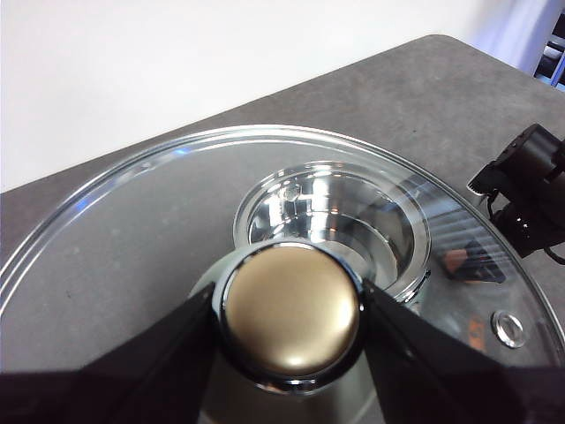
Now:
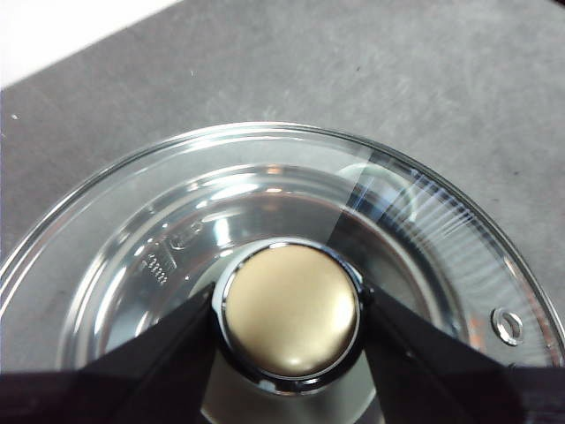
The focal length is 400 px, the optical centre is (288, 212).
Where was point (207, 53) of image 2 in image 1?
[314, 114]
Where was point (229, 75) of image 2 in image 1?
[326, 127]
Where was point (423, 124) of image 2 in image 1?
[454, 167]
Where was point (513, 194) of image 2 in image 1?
hidden
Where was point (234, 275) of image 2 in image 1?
moved
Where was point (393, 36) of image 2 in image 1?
[444, 113]
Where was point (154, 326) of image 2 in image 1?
on the gripper
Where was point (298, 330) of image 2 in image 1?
moved
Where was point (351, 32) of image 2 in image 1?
[414, 109]
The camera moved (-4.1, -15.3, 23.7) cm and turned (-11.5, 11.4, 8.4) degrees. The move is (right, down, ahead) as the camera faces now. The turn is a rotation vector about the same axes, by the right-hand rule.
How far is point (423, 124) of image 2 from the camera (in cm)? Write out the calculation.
In image 1: (454, 167)
Lens distortion: small
Without the rotation = (454, 167) rotated by (11.5, -11.4, -8.4) degrees = (358, 70)
Parallax in x = 358 - 423 = -65 px
Pixels from centre = 358 - 288 = 70 px
Depth = (focal length * move right - pixels from centre * move ahead) / parallax = (400 * (-4.1) - 70 * 23.7) / (-65) = (-1640 - 1659) / (-65) = -3299 / (-65) = 50.8 cm
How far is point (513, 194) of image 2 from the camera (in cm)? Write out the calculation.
In image 1: hidden, so can't triangulate
Depth by eye: about 46.3 cm
